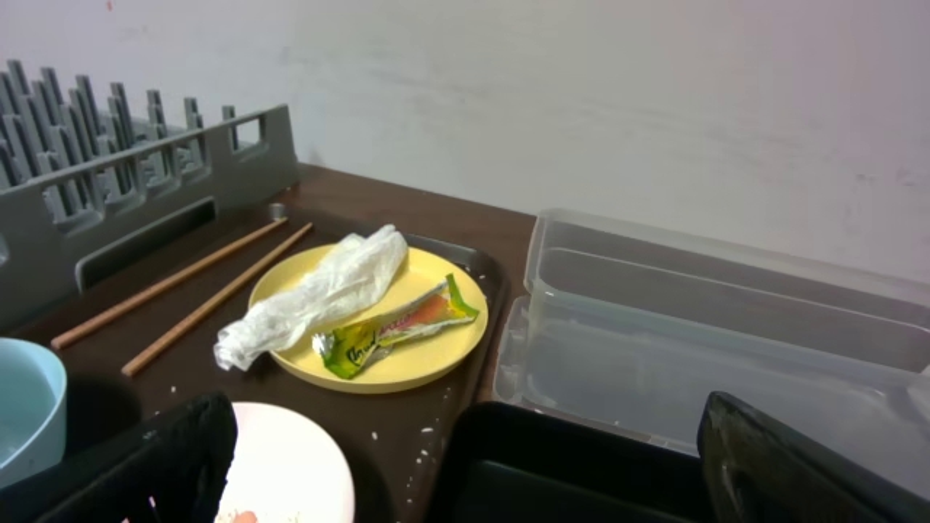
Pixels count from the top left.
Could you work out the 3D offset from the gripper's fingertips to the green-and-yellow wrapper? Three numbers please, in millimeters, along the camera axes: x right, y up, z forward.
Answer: [-78, -28, 239]
